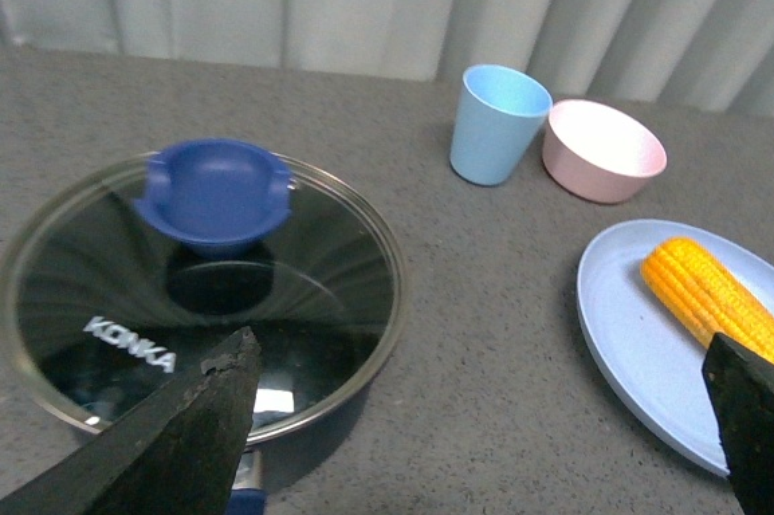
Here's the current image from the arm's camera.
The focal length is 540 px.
Were the corn swapped with the cup, would the corn move toward the left side of the frame? yes
A horizontal line sweeps down the photo from the top edge. Which of the cup or the lid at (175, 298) does it touch first? the cup
To crop away whatever lies beyond the lid, on the side opposite the corn, which edge of the image would you trim, right or left? left
Pushing the cup in a straight line until it touches the lid: which way does the cup travel in the camera's view, right or left? left
If a horizontal line swept up the image from its bottom edge, which would it touch first, the corn or the cup? the corn
If the lid were picked up and set down right beside the corn, would it have moved mostly away from the camera or toward the camera? away from the camera
